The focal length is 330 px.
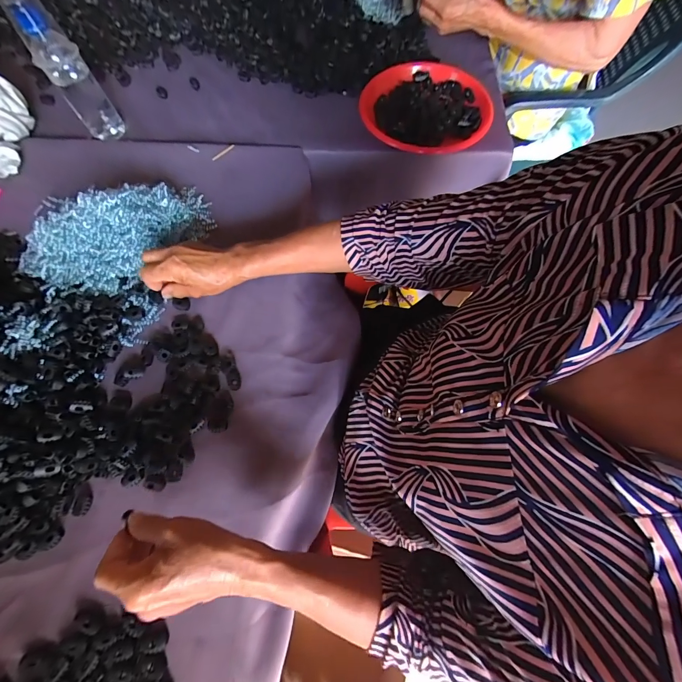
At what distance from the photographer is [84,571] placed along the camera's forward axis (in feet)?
1.120

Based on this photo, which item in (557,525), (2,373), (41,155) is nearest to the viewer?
(557,525)

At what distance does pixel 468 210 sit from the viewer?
306 mm

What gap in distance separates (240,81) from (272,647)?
0.907 meters

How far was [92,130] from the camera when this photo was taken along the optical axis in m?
0.583

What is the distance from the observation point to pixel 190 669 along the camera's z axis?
31.9 centimetres

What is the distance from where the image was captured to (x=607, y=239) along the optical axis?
0.676 ft

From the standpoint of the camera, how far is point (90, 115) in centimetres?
56.3

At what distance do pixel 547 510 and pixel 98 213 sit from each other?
56.3 centimetres

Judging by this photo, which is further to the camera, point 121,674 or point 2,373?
point 2,373

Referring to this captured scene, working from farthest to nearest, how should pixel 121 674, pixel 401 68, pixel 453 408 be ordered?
pixel 401 68, pixel 121 674, pixel 453 408

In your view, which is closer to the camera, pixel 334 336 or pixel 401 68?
pixel 334 336

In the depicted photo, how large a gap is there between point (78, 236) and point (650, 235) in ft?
1.900

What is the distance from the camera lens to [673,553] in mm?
138

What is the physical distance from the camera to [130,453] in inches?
14.73

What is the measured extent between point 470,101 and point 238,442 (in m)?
0.715

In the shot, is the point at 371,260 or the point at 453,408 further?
the point at 371,260

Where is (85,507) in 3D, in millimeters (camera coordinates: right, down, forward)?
(-280, 183, 361)

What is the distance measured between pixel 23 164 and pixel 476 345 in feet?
2.458

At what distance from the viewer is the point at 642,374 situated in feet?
0.539

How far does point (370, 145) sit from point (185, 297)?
41.5 cm

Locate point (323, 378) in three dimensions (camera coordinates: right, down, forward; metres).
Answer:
(-0.023, 0.050, 0.446)

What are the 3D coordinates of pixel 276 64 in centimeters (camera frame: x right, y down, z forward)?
(-12.6, -54.1, 64.2)
